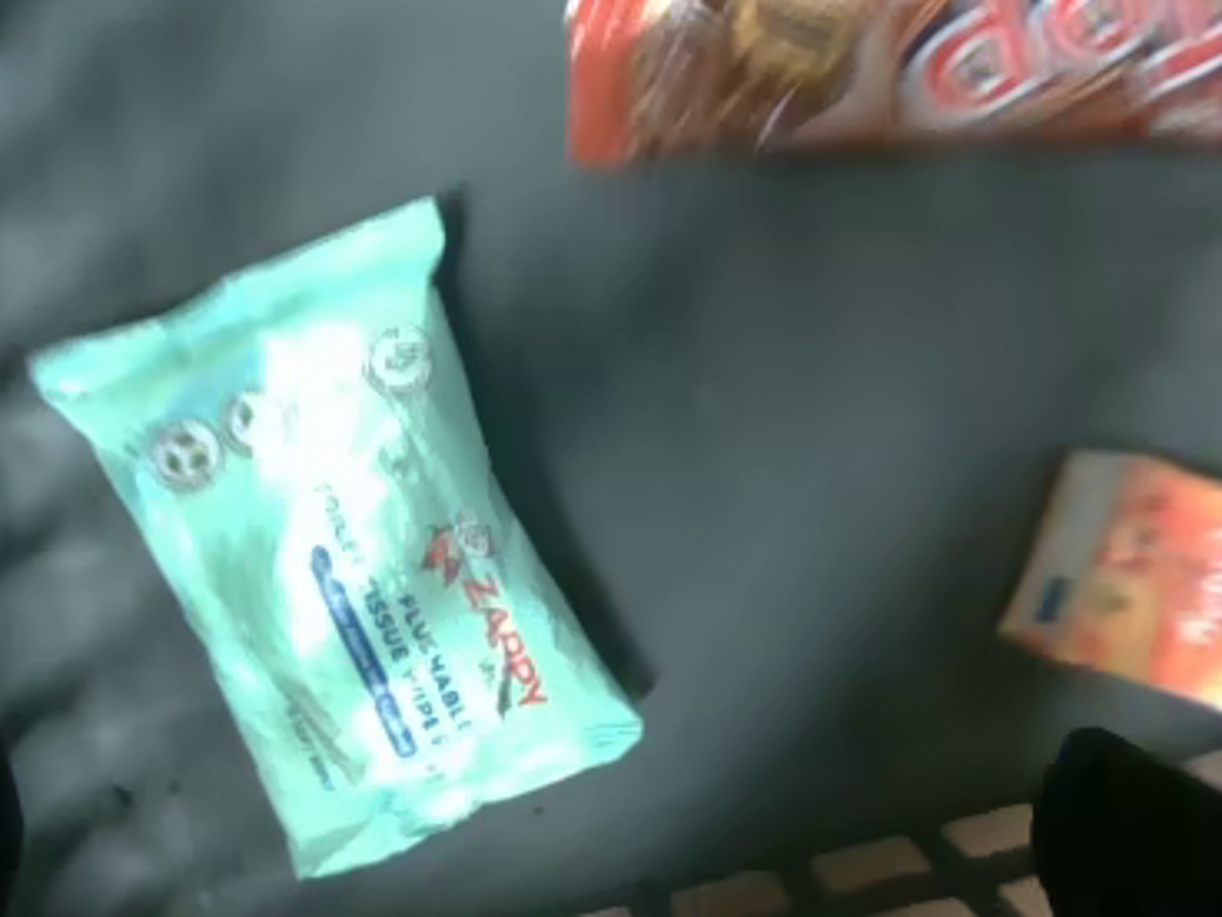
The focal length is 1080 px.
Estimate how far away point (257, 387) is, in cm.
21.4
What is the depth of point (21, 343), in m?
0.22
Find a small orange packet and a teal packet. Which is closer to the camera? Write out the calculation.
Small orange packet: at (1180, 593), depth ~ 25.7 cm
Teal packet: at (270, 410), depth ~ 21.4 cm
Depths: 21.4 < 25.7
Answer: teal packet
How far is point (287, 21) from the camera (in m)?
0.23
